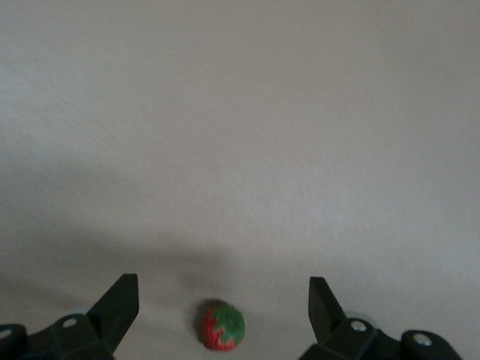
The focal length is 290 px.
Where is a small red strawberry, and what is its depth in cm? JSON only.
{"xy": [223, 324], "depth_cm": 20.8}
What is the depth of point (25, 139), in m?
0.200
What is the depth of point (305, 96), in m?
0.248
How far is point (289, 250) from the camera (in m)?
0.240
